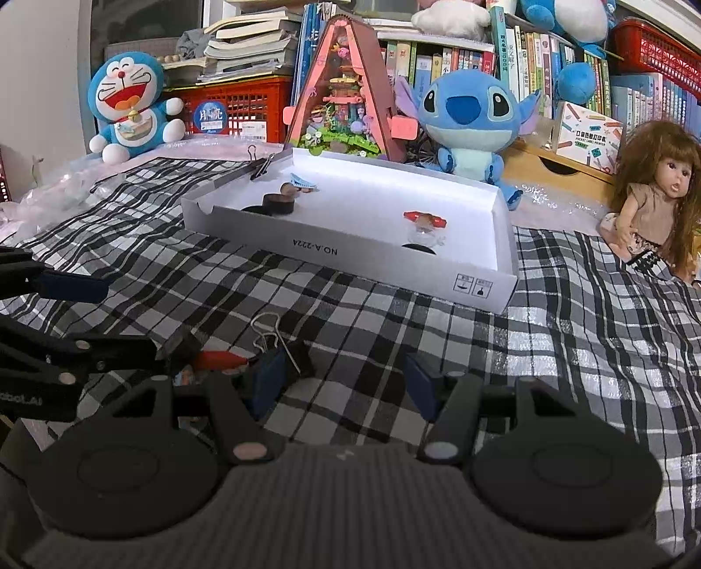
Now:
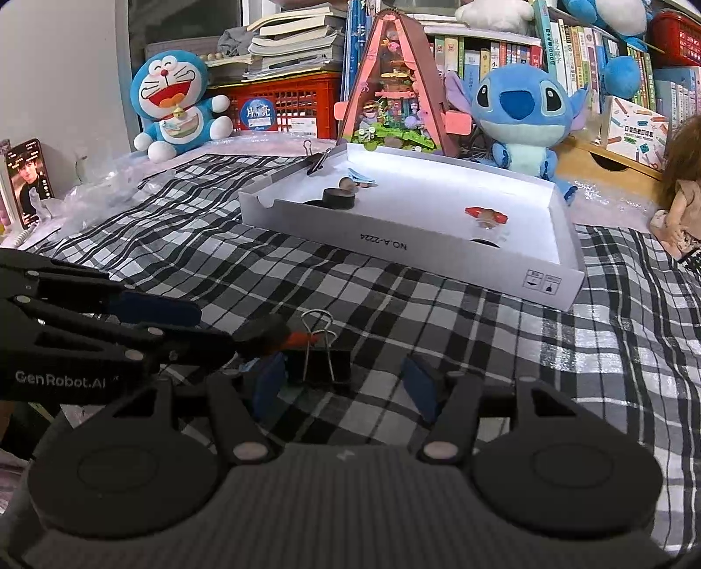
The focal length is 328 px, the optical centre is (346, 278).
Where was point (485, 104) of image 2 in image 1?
[431, 109]
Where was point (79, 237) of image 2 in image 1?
[33, 241]
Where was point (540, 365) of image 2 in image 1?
[469, 368]
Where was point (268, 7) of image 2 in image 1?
[229, 9]
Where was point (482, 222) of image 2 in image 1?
[419, 227]
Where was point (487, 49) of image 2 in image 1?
[440, 55]
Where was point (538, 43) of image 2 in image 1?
[491, 49]
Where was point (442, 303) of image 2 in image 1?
[370, 307]
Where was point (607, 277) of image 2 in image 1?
[547, 280]
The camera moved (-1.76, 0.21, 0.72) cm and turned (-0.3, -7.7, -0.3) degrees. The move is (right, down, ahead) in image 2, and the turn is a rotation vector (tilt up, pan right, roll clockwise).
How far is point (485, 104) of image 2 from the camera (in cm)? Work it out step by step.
Match in image 1: (431, 109)
Lens distortion: too large to triangulate
Estimated depth ≈ 36.6 cm
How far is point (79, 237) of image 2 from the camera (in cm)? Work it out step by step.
Match in image 1: (33, 241)
Lens distortion: too large to triangulate
Estimated depth ≈ 30.6 cm
